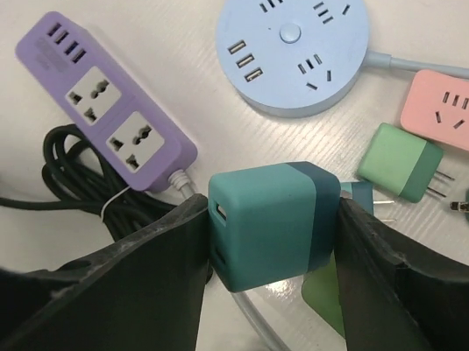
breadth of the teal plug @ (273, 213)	45mm
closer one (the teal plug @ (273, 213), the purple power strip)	the teal plug
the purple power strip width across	52mm
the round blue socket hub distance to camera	235mm
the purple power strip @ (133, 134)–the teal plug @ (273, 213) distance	168mm
